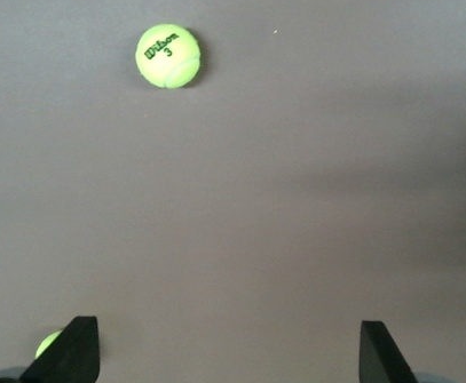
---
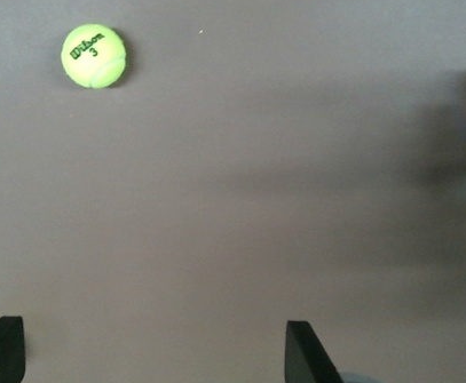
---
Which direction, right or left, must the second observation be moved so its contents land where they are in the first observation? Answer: Right.
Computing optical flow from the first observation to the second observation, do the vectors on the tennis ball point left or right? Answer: Left.
